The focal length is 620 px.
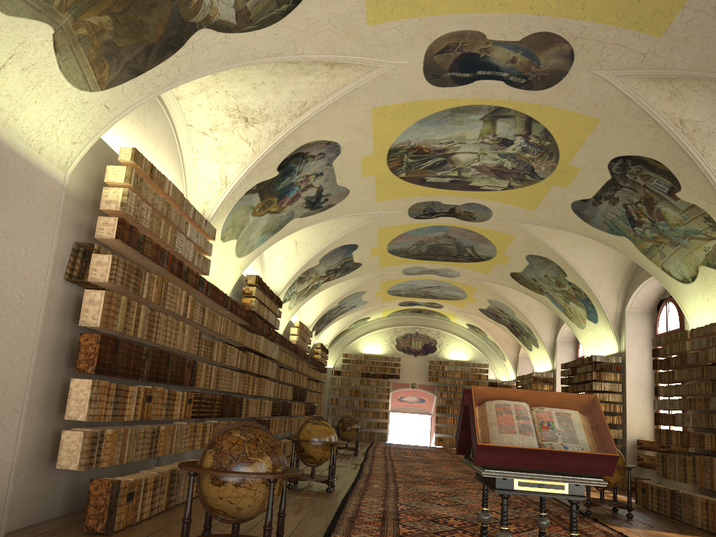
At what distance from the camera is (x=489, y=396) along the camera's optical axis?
612 cm

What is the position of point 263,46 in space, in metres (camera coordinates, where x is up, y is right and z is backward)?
(3.33, -1.33, -8.80)

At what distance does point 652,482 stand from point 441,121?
9243 mm

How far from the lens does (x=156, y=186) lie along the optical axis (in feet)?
29.5

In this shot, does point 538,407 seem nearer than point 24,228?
Yes

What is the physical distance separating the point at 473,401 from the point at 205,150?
775 centimetres

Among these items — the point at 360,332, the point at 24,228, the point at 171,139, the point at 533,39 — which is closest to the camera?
the point at 24,228

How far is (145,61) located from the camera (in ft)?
25.1

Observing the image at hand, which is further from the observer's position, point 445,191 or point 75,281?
point 445,191

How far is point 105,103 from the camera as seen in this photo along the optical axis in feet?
24.9

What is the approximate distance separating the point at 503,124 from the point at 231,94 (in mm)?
5399

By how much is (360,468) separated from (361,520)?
8499 mm

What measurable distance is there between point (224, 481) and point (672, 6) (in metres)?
8.16

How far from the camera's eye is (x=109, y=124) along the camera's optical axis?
7852mm

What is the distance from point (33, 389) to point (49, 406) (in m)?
0.47

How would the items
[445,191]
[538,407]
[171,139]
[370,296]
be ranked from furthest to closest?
[370,296]
[445,191]
[171,139]
[538,407]

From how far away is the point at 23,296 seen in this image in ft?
22.4

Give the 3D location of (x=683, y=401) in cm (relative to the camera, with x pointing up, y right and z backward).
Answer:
(-249, 675, -1285)

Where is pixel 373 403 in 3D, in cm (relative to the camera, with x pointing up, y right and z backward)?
(-703, 86, -3546)

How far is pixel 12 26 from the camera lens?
5.85 metres

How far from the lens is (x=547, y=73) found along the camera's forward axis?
10474mm

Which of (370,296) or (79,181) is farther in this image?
(370,296)

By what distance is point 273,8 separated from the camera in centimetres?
816
